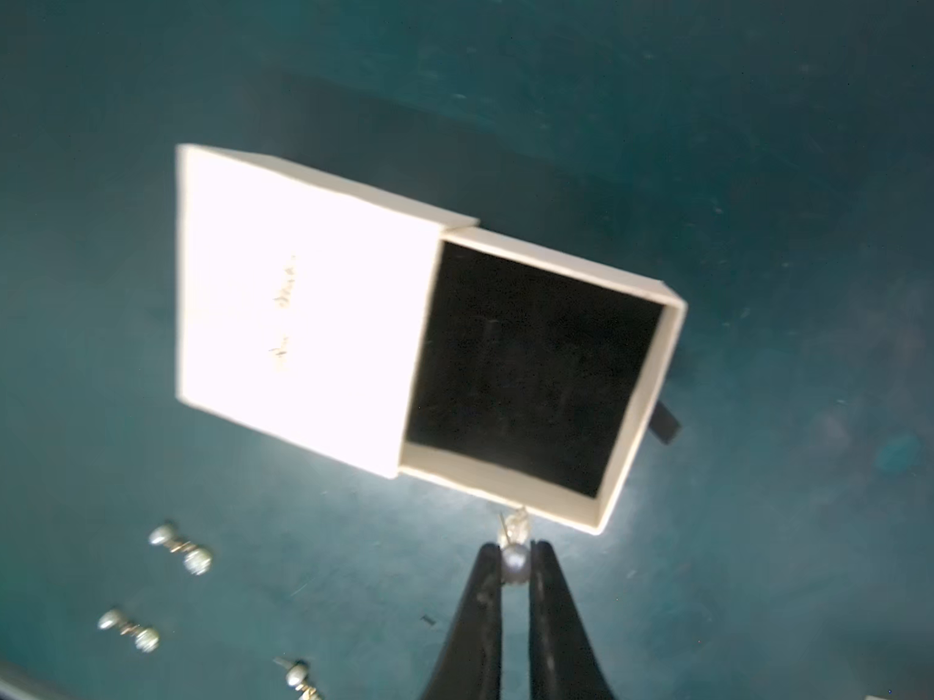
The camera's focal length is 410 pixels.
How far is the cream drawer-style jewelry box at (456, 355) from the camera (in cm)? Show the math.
Actual size: about 15.2 cm
Edges: (177, 270), (651, 415)
Size in the image = sqrt((651 - 177)^2 + (415 - 270)^2) = 496 px
Depth = focal length * actual size / size in the image = 410 * 15.2 / 496 = 12.6 cm
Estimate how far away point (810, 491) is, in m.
0.149
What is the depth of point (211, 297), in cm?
13.0
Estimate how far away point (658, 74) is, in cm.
12.5
